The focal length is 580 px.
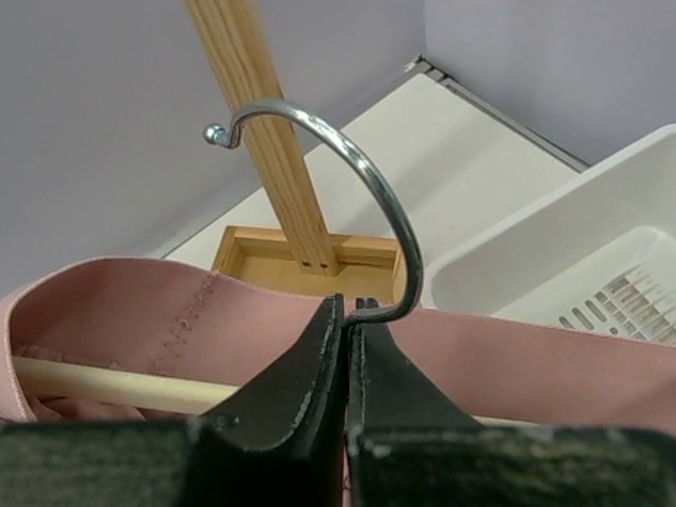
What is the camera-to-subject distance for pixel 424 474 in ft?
0.104

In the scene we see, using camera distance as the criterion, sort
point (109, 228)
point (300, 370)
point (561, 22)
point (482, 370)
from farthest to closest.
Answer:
1. point (109, 228)
2. point (561, 22)
3. point (482, 370)
4. point (300, 370)

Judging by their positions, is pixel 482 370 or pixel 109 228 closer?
pixel 482 370

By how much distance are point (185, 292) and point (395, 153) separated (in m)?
0.644

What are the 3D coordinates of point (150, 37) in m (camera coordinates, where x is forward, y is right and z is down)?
(0.629, -0.202, -0.235)

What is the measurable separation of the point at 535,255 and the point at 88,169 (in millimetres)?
517

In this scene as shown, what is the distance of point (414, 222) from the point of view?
0.750 metres

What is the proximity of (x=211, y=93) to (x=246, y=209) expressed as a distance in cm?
16.9

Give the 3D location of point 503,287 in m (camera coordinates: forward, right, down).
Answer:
(0.606, 0.178, 0.037)

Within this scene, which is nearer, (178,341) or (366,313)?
(366,313)

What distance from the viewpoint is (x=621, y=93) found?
677 millimetres

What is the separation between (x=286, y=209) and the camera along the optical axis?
2.011 feet

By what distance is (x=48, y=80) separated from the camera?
59.1cm

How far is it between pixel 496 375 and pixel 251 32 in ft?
1.079

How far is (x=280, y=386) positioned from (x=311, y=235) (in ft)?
1.839

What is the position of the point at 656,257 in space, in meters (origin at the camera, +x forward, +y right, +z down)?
(0.632, 0.366, 0.004)

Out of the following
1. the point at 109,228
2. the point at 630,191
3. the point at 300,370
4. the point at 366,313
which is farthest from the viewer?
the point at 109,228

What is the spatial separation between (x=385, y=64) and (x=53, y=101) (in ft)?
1.594

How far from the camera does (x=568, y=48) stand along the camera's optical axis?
0.697 metres

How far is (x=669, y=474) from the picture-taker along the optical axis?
0.031 meters

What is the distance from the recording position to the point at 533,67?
0.765 m

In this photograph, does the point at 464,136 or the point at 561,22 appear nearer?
the point at 561,22

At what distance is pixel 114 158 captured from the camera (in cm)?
69.7
